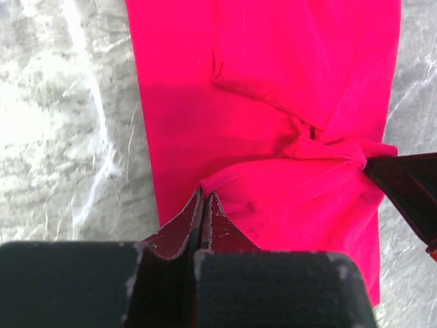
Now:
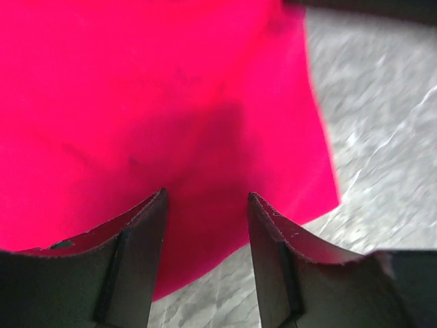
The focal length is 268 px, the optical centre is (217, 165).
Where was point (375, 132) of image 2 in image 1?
[402, 241]
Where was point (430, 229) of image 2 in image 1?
[427, 307]
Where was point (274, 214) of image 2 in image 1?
on the gripper
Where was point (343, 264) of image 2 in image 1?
on the gripper
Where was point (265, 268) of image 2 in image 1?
on the gripper
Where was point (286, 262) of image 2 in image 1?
on the gripper
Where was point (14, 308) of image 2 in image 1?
on the gripper
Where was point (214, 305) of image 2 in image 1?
out of view
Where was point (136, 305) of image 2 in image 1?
on the gripper
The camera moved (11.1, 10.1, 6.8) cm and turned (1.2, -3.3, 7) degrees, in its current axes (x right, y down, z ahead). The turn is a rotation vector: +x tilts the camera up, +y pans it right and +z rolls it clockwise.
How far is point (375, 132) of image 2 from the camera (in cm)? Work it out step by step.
In image 1: (402, 241)
Lens distortion: small
Corrected for the turn = (402, 241) rotated by (-1.2, 3.3, -7) degrees = (436, 225)
Disparity in y = 225 - 132 = 93 px
Pixels from centre = 225 - 165 = 60 px
Depth = (focal length * move down - pixels from centre * move ahead) / disparity = (268 * 10.1 - 60 * 6.8) / 93 = (2706.8 - 408) / 93 = 2298.8 / 93 = 24.7 cm
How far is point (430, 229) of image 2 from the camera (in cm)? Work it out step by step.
In image 1: (427, 307)
Lens distortion: small
Corrected for the turn = (427, 307) rotated by (-1.2, 3.3, -7) degrees = (473, 292)
Disparity in y = 292 - 229 = 63 px
Pixels from centre = 292 - 165 = 127 px
Depth = (focal length * move down - pixels from centre * move ahead) / disparity = (268 * 10.1 - 127 * 6.8) / 63 = (2706.8 - 863.6) / 63 = 1843.2 / 63 = 29.3 cm
